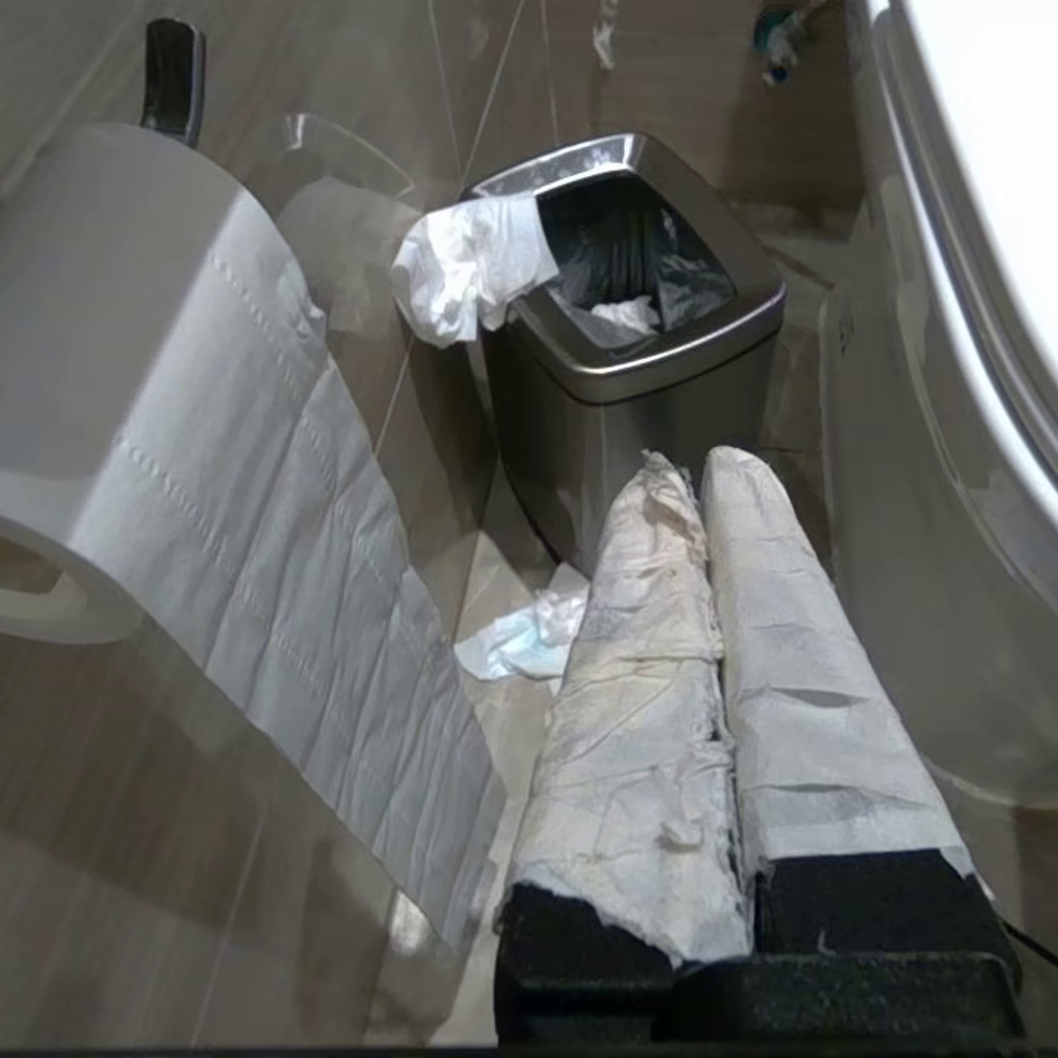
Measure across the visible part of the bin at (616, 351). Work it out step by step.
Real span ≈ 20.5 cm
Endpoints: (488, 372), (778, 325)
Apparent span = √((778 − 488)² + (372 − 325)²) = 294 px
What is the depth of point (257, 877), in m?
0.465
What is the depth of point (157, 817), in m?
0.370
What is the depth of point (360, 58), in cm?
48.6
